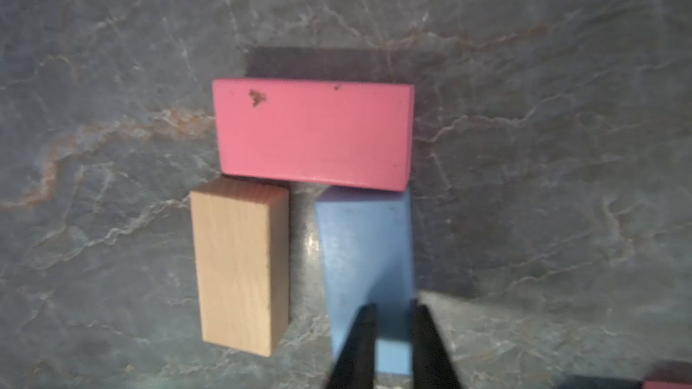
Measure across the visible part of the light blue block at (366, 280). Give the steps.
True span ≈ 2.8 cm
Endpoints: (325, 283), (413, 278)
Apparent span = √((413 − 325)² + (283 − 278)²) = 88 px
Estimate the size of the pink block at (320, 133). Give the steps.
True span ≈ 6.1 cm
Endpoints: (217, 129), (411, 138)
Apparent span = √((411 − 217)² + (138 − 129)²) = 194 px
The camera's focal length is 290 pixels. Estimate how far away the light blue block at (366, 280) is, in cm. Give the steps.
Distance from the camera = focal length × true span / apparent span = 290 × 2.8 / 88 = 9.2 cm
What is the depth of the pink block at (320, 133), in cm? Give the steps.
Distance from the camera = focal length × true span / apparent span = 290 × 6.1 / 194 = 9.1 cm
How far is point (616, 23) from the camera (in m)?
0.079
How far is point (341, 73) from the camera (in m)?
0.095
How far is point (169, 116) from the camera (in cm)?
10.8
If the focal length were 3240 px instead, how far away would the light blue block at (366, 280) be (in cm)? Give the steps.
Distance from the camera = focal length × true span / apparent span = 3240 × 2.8 / 88 = 103.1 cm
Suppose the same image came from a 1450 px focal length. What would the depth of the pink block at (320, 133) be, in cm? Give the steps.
Distance from the camera = focal length × true span / apparent span = 1450 × 6.1 / 194 = 45.6 cm
